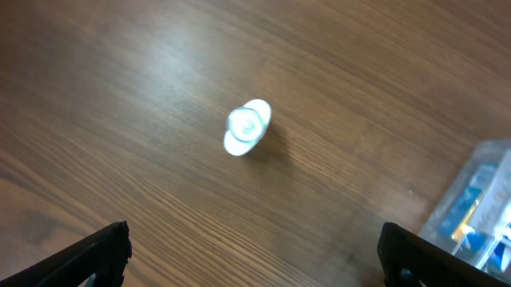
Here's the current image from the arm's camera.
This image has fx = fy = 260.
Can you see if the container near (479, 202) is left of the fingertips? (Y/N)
N
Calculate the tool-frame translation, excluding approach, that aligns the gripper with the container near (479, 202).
right by 27.0 cm / down by 12.8 cm
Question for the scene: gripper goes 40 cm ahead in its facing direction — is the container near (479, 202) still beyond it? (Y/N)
N
